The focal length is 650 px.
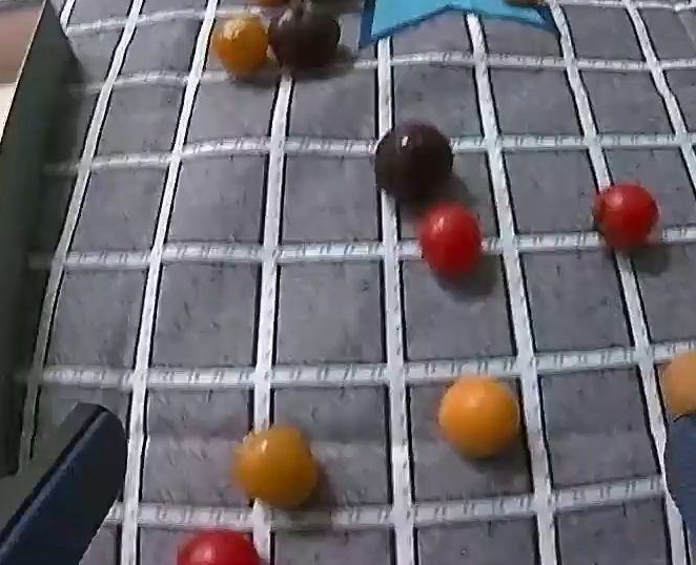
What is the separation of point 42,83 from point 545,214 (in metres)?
0.199

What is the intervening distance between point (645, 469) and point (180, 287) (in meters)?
0.154

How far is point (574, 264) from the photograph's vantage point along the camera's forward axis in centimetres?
20.3

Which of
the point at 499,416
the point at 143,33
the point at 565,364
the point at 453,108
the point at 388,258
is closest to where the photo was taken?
the point at 499,416

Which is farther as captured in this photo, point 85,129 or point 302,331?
point 85,129

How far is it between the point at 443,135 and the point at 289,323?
0.079 meters

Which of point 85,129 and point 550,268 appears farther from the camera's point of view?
point 85,129

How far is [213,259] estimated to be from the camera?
0.210 meters

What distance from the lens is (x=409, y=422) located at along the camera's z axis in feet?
0.598

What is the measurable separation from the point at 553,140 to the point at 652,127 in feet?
0.141

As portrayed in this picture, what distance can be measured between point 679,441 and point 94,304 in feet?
0.581

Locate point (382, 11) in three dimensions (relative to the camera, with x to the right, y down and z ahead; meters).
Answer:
(0.014, -0.118, 0.264)

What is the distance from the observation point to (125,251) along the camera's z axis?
213 millimetres

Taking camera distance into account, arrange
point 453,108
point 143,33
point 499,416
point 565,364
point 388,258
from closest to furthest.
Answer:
point 499,416 < point 565,364 < point 388,258 < point 453,108 < point 143,33

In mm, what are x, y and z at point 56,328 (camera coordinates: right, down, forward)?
(-97, 17, 201)

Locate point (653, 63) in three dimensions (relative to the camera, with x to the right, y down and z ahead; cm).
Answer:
(13.0, -9.2, 24.4)

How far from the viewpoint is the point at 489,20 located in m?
0.259

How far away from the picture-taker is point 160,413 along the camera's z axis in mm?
187

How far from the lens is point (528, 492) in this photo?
0.170m

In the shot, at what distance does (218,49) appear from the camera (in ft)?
0.789

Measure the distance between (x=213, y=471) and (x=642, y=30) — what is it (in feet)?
0.818

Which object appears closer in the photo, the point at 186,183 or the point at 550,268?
the point at 550,268

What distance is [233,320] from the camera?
0.656 feet
